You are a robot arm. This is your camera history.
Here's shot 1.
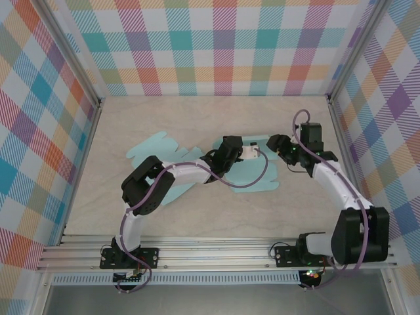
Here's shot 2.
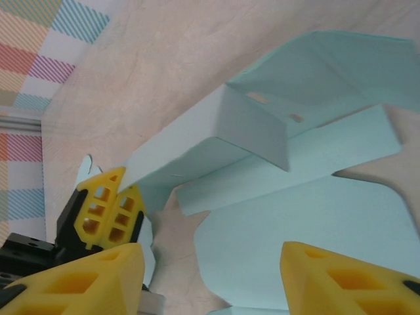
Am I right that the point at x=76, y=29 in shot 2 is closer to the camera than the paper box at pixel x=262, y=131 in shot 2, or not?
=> No
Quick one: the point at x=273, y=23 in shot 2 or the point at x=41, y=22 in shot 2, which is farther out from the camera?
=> point at x=41, y=22 in shot 2
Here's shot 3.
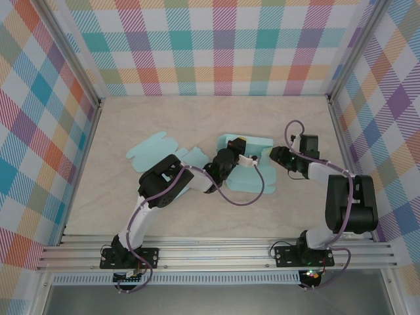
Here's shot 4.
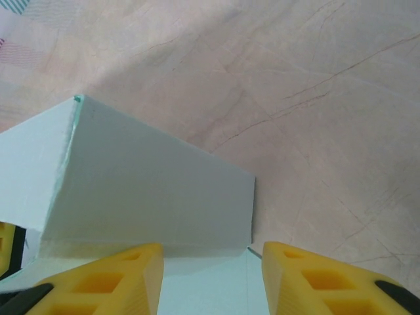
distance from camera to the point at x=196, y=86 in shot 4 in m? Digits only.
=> 0.178
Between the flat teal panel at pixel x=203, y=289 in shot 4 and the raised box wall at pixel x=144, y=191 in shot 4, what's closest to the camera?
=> raised box wall
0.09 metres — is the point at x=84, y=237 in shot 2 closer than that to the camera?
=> No
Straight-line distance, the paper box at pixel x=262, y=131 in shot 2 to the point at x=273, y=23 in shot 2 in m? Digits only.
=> 0.160
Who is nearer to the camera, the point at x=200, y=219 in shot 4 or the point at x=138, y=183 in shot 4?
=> point at x=138, y=183 in shot 4
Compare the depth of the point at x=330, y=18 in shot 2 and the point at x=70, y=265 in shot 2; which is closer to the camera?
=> point at x=70, y=265 in shot 2
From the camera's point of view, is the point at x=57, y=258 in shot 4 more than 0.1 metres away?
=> No
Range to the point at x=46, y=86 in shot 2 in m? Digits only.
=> 0.661
